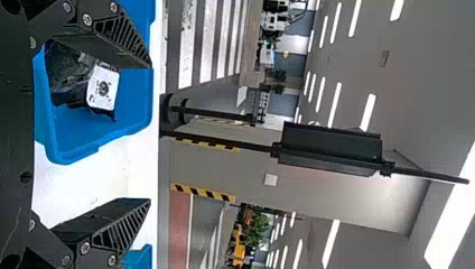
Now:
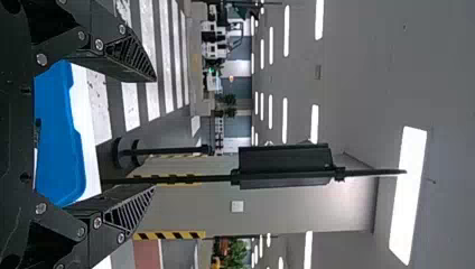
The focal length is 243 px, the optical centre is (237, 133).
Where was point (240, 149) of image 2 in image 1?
[285, 124]
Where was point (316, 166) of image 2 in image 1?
[363, 156]
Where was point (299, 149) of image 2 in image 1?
[348, 135]
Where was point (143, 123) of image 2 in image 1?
[194, 84]
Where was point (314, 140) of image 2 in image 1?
[364, 130]
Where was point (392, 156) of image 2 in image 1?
[454, 162]
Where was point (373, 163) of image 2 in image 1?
[425, 166]
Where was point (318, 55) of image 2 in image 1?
[388, 39]
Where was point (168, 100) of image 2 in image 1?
[220, 66]
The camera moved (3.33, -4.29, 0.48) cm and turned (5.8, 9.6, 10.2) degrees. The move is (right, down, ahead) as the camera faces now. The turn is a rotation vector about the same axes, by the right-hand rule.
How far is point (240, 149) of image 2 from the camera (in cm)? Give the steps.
Match in image 1: (285, 124)
Lens distortion: small
With the camera's turn undone = (285, 124) rotated by (-5.8, -9.6, -10.2) degrees = (244, 144)
Shift in y = 144 − 149 = -5 px, too small to triangulate
Depth by eye ≈ 186.6 cm
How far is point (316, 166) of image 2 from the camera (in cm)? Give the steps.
Match in image 1: (363, 156)
Lens distortion: small
With the camera's turn undone = (363, 156) rotated by (-5.8, -9.6, -10.2) degrees = (320, 161)
Shift in y = 161 − 166 = -5 px, too small to triangulate
Depth by eye ≈ 181.1 cm
